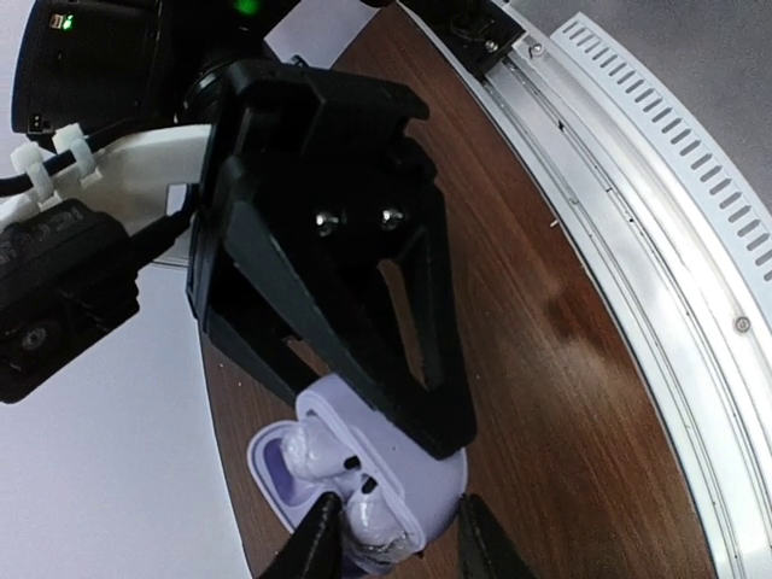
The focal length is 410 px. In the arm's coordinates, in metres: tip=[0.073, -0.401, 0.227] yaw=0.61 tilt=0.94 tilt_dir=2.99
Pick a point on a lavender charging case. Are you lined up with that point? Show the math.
Lavender charging case: pixel (422, 487)
Going straight down, the gripper lands at: (400, 512)
Gap right in the image: about 0.010 m
Gap up in the image: about 0.010 m
Image right, in the arm's axes = (cos(yaw), sin(yaw)) = (cos(0.61), sin(0.61)) = (0.820, 0.573)
Image up, in the arm's axes = (-sin(yaw), cos(yaw)) = (-0.573, 0.820)
Move = gap right * image right + gap up * image up = 0.010 * (0.820, 0.573) + 0.010 * (-0.573, 0.820) = (0.002, 0.014) m
Target = tip + move = (0.073, -0.401) + (0.002, 0.014) = (0.075, -0.387) m
Length of the move = sqrt(0.002^2 + 0.014^2) = 0.014 m
Lined up (within 0.02 m)? 0.014 < 0.02, so yes
